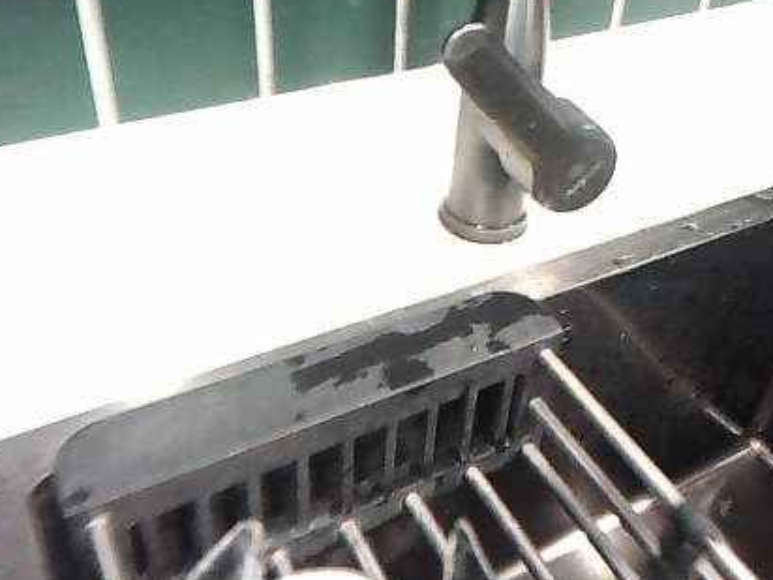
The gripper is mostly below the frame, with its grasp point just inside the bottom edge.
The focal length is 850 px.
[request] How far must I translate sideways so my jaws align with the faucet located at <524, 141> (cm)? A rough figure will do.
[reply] right: 4
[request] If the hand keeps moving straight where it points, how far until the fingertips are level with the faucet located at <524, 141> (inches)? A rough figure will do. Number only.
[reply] 10
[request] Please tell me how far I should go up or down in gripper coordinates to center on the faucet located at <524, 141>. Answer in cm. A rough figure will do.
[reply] down: 6
